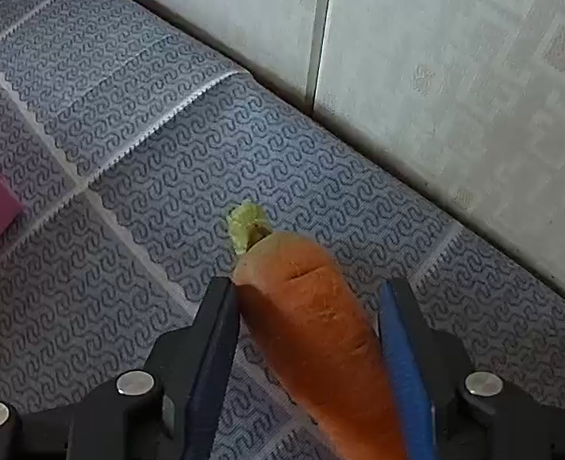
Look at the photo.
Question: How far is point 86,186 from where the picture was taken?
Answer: 16 centimetres

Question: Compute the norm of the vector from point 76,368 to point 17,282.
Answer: 4 centimetres

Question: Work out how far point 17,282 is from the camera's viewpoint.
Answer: 14 centimetres

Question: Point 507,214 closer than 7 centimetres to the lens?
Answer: No

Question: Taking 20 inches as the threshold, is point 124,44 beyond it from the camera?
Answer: No

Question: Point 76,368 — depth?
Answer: 14 centimetres

